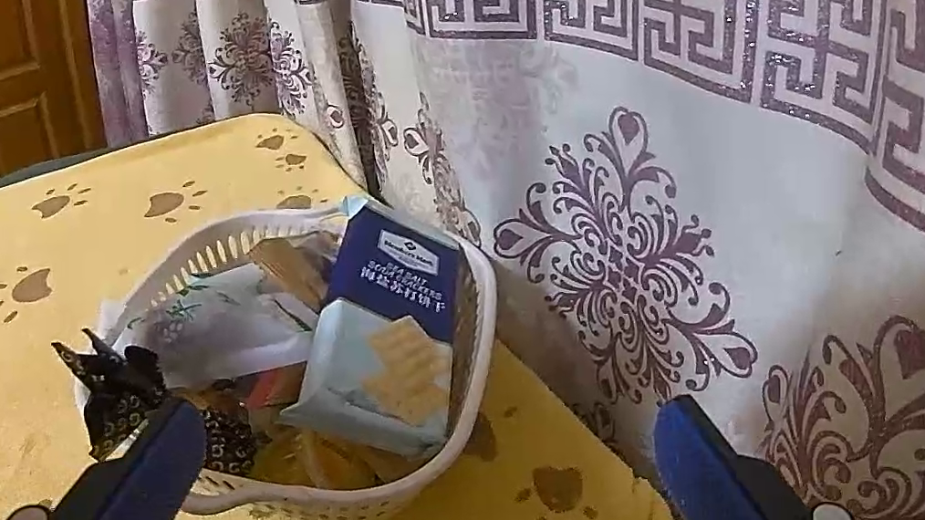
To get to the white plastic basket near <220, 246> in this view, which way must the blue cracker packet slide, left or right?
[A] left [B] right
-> [A] left
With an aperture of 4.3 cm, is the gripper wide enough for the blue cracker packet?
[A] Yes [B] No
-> [B] No
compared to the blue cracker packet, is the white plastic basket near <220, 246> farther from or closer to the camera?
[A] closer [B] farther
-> [B] farther
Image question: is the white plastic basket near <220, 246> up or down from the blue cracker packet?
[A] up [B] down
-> [A] up
